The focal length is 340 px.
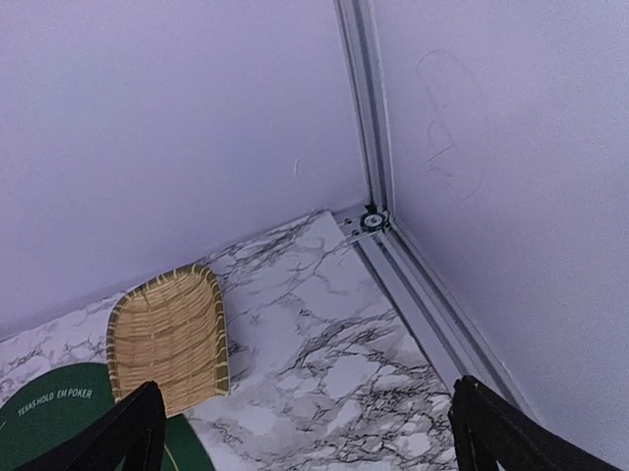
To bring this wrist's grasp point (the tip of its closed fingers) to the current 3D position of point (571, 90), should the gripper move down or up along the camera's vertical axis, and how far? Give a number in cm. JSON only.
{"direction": "up", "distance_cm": 13.3}

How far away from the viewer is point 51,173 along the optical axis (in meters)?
0.346

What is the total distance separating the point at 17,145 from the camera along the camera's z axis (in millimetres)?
306

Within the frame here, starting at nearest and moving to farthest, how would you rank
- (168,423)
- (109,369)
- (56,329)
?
(168,423) → (109,369) → (56,329)

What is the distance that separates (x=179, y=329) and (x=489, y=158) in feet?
1.274

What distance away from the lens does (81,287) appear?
1.531ft

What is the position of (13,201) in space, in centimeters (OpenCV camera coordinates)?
(-40.3, -4.3, 34.3)

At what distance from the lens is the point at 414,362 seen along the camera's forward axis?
0.305 meters

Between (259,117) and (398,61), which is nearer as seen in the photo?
(398,61)

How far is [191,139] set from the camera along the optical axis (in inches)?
15.35

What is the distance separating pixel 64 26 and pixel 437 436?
54.8 centimetres

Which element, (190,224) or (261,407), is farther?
(190,224)

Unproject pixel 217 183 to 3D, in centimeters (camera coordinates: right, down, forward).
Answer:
(-11.9, -6.5, 44.2)

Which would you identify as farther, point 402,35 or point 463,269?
point 463,269

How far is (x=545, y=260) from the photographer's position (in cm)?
22.2

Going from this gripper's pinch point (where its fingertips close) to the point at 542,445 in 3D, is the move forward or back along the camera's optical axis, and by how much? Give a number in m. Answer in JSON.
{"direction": "back", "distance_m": 0.042}

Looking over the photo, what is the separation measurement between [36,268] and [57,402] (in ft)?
0.696

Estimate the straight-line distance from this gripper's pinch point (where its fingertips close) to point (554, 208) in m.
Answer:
0.213

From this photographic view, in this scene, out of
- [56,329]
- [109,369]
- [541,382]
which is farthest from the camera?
[56,329]

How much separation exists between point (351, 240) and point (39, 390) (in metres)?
0.523

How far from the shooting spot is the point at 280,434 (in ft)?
0.919

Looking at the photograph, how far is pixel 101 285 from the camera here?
0.476 m

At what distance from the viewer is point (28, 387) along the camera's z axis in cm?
36.3

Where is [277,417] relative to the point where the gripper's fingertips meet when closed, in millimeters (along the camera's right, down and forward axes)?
(-29, 128, 201)

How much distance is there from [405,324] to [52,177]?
471mm

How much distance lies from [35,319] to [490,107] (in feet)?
2.396

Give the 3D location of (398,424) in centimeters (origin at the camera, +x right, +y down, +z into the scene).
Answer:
(8.3, 17.2, 26.3)
